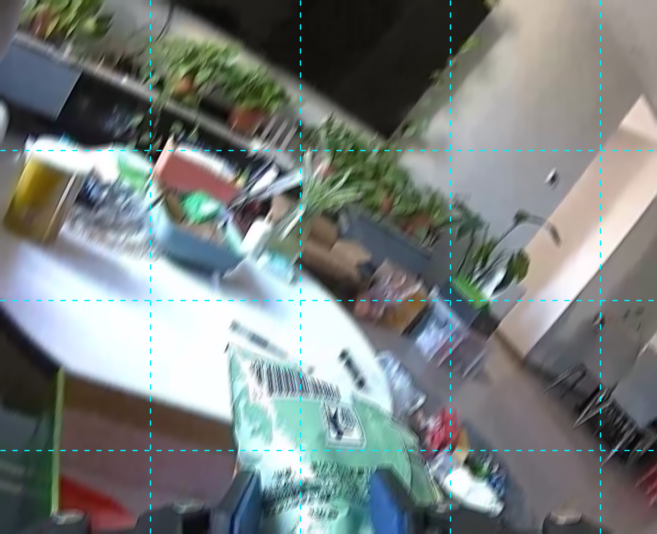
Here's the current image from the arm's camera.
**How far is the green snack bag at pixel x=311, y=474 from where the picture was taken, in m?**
0.15 m

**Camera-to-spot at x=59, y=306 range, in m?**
0.55 m

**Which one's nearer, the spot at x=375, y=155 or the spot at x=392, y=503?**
The spot at x=392, y=503

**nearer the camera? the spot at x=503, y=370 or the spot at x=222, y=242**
The spot at x=222, y=242

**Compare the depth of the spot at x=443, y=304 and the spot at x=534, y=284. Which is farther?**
The spot at x=534, y=284

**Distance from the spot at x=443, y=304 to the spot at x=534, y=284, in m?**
1.83 m

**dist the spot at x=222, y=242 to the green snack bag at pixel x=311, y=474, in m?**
0.76 m

